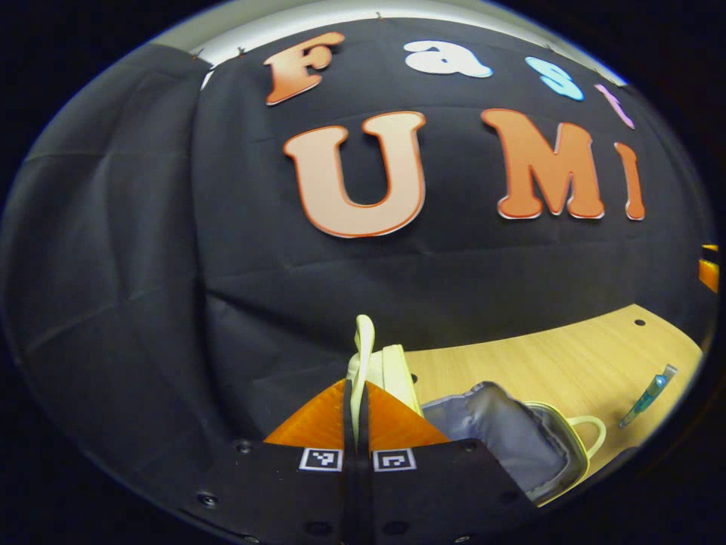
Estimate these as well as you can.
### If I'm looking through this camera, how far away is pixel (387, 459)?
5.9 centimeters

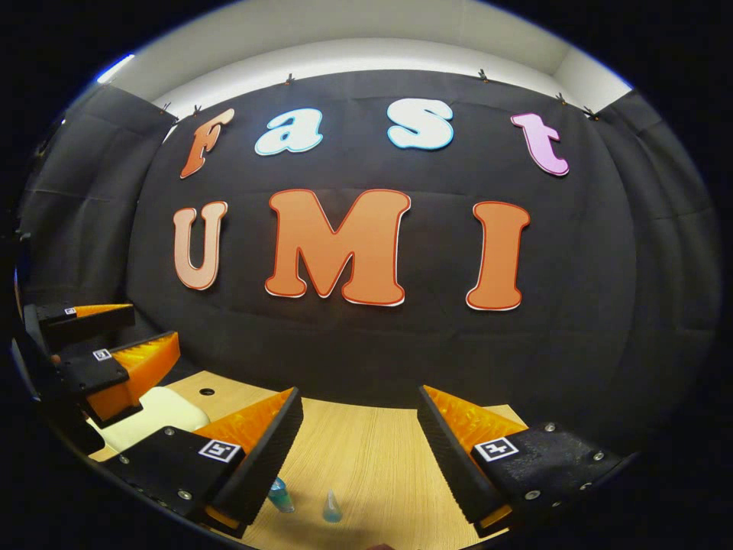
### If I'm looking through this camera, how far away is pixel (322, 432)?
49.5 centimeters

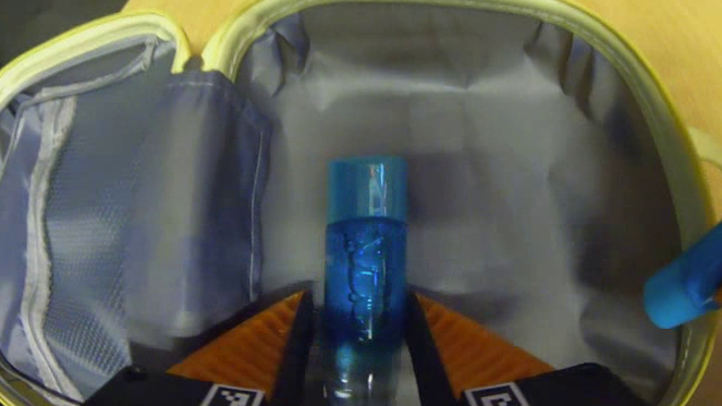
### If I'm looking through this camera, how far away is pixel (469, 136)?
19.3 centimeters

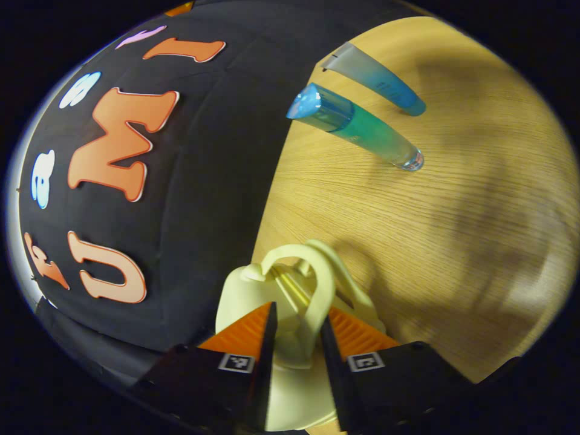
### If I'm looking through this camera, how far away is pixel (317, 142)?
40.0 centimeters

